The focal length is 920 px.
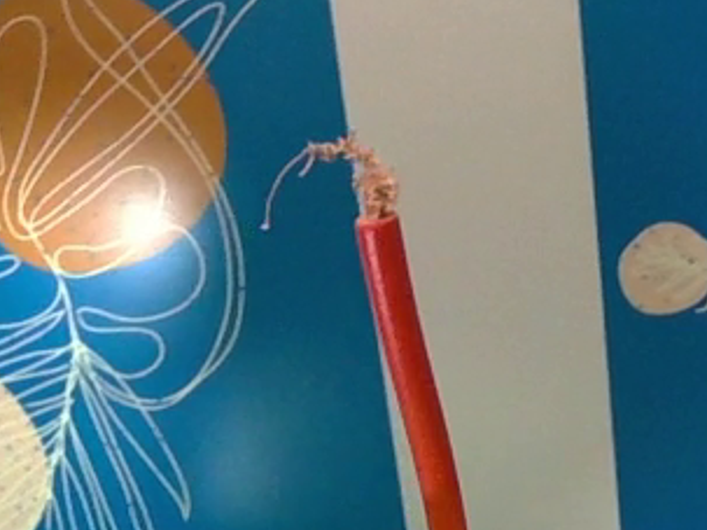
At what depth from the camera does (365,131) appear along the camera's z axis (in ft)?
1.59

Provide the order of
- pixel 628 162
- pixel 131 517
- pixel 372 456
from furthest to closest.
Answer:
1. pixel 131 517
2. pixel 372 456
3. pixel 628 162

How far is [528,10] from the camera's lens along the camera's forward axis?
452mm

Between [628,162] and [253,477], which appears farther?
[253,477]

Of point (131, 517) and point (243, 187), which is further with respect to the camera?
point (131, 517)

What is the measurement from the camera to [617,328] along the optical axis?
480 millimetres

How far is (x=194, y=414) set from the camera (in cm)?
54.6

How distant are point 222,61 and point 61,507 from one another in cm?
29.4

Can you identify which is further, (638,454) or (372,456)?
(372,456)

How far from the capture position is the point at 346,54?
1.563 ft

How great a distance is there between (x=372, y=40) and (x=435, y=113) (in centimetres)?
4.8

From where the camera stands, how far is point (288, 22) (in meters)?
0.48

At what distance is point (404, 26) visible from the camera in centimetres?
46.7

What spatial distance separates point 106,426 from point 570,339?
27.9 cm

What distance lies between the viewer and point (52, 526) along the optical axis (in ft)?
1.92

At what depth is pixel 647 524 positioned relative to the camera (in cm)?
50.3

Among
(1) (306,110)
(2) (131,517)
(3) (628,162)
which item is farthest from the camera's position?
(2) (131,517)

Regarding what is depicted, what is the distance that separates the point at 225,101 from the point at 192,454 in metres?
0.21

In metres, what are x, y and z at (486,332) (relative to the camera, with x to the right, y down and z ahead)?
(0.073, 0.037, 0.496)

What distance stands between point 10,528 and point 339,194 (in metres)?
0.31

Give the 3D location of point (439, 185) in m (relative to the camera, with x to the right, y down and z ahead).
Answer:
(0.046, -0.042, 0.482)

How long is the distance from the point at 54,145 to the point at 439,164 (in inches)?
8.38

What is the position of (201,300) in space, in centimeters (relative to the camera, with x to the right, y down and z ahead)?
(-8.4, 2.0, 52.7)
